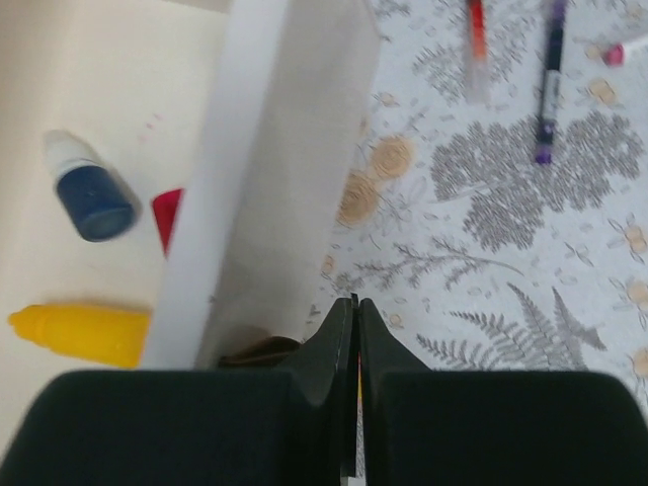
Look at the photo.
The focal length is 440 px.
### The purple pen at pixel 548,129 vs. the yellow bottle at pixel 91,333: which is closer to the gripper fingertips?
yellow bottle

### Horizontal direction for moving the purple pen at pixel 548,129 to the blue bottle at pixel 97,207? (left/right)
left

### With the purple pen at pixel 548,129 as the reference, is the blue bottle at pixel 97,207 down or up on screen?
down

